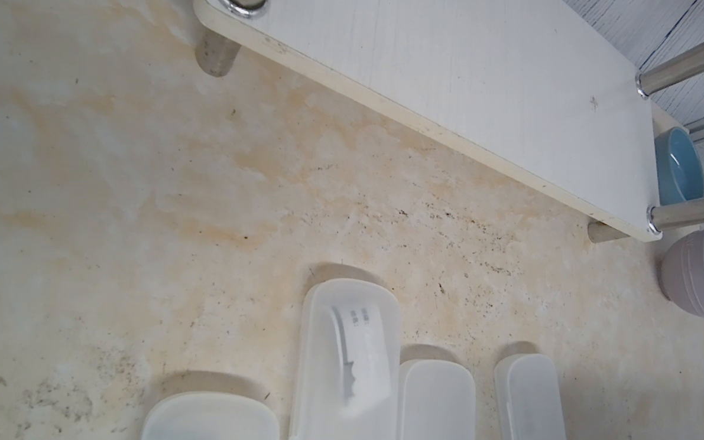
### Is the point at <182, 212> more remote from the camera than the point at <644, 105>? Reply YES or NO.
NO

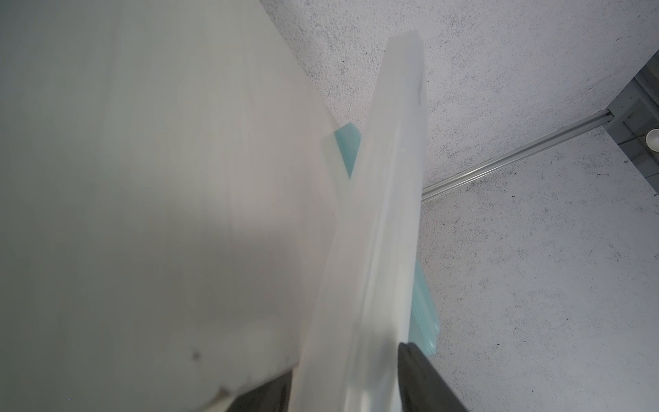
### Is the point at <493, 311> more remote from the camera than the point at <346, 56>? Reply YES or NO.
YES

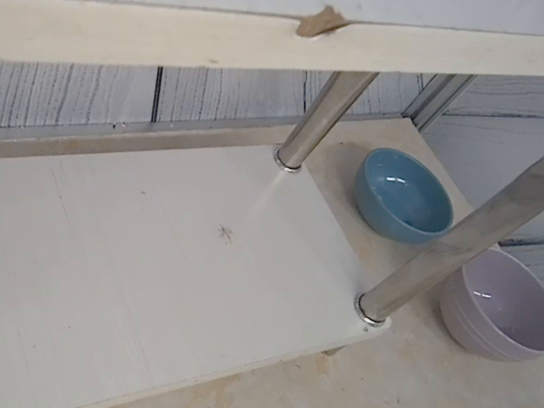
### Is the point at <176, 231> more remote from the camera than the point at <341, 257>? Reply YES or NO.
NO

